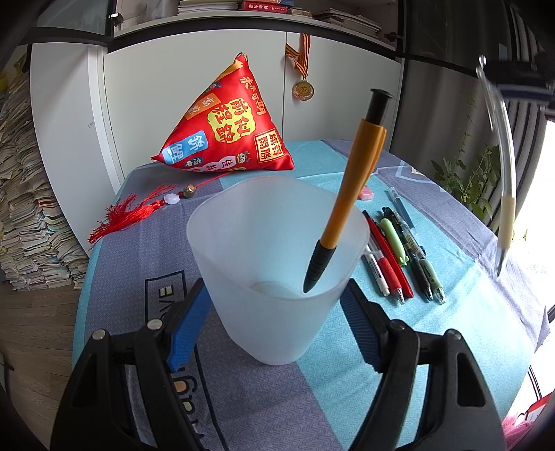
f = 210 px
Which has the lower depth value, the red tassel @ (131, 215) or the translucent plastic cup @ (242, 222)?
the translucent plastic cup
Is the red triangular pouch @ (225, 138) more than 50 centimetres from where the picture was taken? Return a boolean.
false
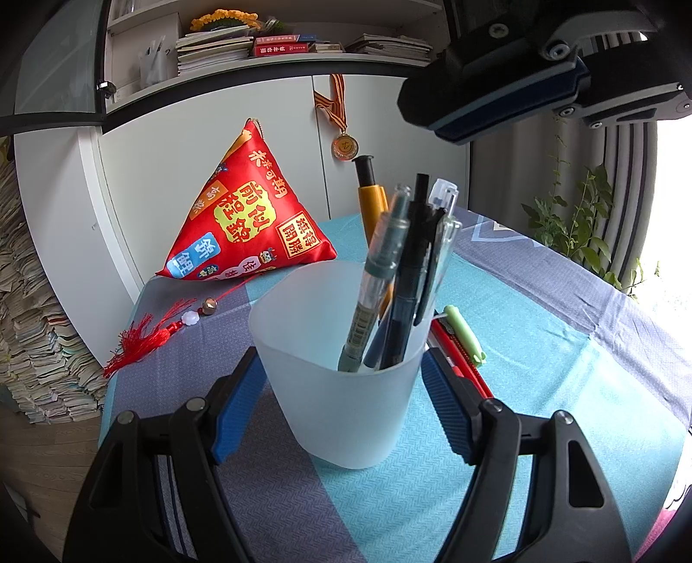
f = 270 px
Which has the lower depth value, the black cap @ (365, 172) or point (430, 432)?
the black cap @ (365, 172)
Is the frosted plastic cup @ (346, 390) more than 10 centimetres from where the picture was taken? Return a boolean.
false
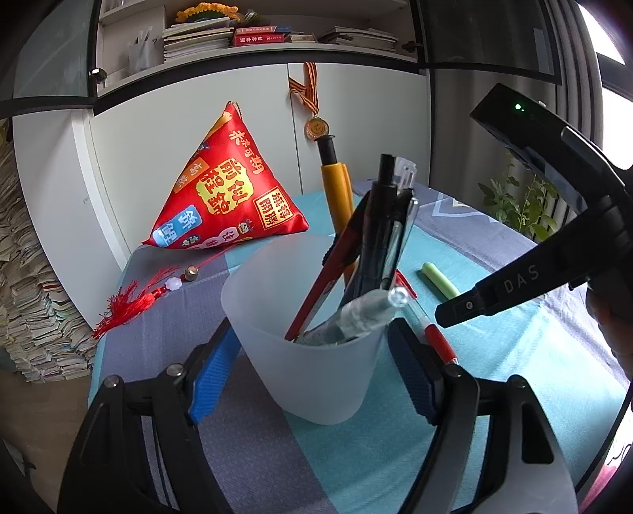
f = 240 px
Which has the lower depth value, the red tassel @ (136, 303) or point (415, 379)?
point (415, 379)
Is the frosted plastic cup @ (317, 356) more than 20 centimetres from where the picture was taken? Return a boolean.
false
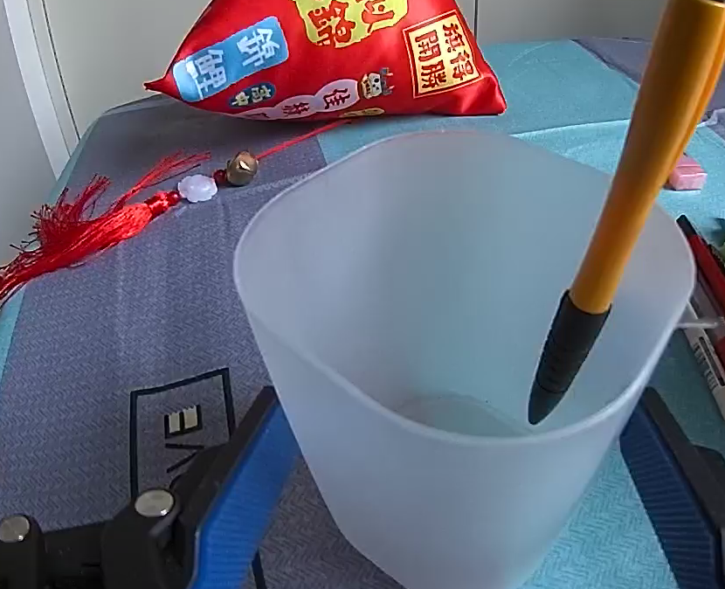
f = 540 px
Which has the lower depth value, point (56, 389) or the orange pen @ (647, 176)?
the orange pen @ (647, 176)
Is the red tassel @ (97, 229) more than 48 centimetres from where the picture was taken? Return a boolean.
false
